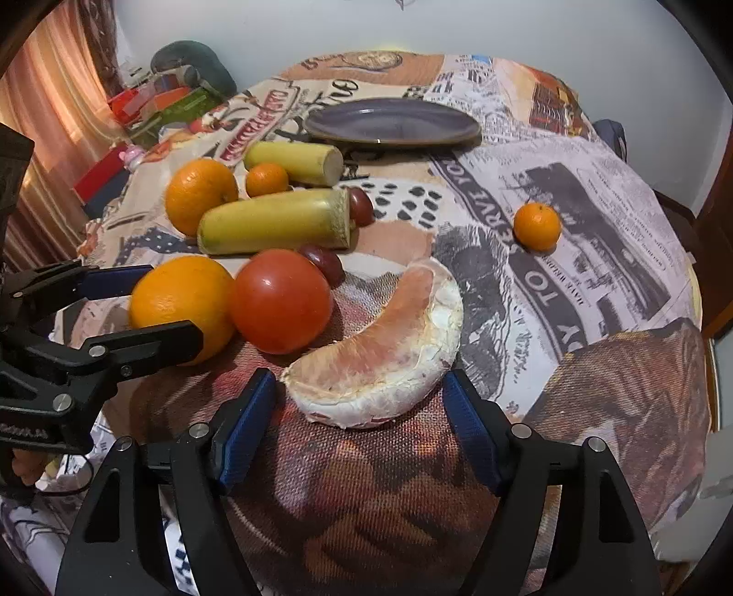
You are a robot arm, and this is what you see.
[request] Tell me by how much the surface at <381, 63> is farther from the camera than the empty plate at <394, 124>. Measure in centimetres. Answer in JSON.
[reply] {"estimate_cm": 15.7}
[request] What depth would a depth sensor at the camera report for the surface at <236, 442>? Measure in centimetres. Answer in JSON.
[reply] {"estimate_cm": 7.1}
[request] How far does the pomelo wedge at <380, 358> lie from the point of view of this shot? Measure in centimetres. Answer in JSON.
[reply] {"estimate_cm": 11.2}
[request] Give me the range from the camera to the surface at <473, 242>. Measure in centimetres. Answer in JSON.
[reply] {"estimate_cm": 16.9}
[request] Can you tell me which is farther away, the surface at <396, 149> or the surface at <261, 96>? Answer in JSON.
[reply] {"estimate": "surface at <261, 96>"}
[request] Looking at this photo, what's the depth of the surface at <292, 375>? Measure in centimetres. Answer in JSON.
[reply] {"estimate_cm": 11.3}
